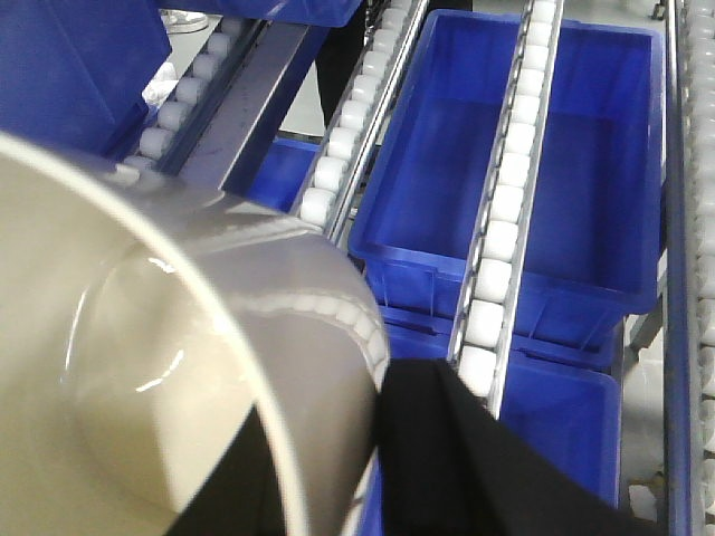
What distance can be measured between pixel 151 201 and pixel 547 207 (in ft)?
2.70

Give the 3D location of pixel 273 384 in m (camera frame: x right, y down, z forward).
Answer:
(-0.011, 0.017, 0.071)

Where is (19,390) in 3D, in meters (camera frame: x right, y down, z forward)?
(-0.083, 0.034, 0.136)

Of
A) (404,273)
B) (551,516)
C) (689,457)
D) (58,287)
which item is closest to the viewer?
(551,516)

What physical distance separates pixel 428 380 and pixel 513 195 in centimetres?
35.1

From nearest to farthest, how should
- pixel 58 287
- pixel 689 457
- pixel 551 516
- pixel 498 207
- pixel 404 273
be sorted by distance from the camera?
pixel 551 516
pixel 58 287
pixel 689 457
pixel 498 207
pixel 404 273

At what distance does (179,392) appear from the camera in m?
0.15

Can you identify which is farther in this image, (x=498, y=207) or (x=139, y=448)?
(x=498, y=207)

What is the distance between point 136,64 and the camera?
1.624 ft

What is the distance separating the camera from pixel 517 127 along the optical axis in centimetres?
46.0

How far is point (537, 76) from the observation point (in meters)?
0.50

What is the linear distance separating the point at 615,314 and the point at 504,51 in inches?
17.66

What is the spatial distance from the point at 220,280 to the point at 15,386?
0.10m

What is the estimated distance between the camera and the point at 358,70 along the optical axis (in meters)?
0.54

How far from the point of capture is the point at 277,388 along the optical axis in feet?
0.24

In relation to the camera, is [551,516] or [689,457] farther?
[689,457]

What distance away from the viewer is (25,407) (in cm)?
13.8

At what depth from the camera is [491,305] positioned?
38.9 centimetres

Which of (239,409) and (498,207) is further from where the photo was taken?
(498,207)

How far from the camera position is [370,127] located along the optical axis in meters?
0.49

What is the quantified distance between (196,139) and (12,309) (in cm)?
37.4

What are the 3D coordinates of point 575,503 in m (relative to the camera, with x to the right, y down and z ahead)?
(0.026, 0.031, 0.069)

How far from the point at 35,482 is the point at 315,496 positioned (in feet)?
0.32
